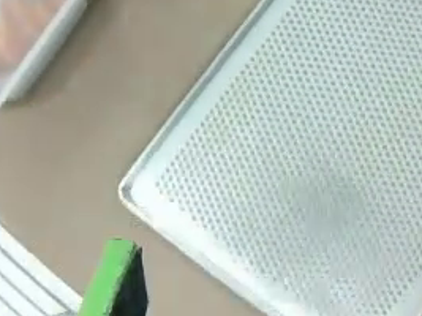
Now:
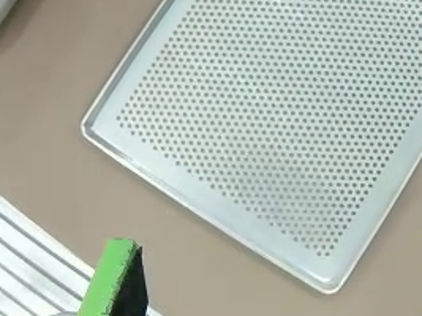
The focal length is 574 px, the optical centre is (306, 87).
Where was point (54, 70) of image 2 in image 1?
[93, 127]
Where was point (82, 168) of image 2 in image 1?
[118, 231]
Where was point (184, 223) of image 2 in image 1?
[219, 296]
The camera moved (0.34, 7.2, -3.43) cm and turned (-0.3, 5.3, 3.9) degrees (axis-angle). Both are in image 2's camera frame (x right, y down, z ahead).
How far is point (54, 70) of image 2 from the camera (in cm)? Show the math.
Match in image 1: (93, 127)
Lens distortion: too large to triangulate
Depth ≈ 56.7 cm
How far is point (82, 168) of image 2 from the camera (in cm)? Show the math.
Match in image 1: (118, 231)
Lens distortion: too large to triangulate
Depth ≈ 55.8 cm
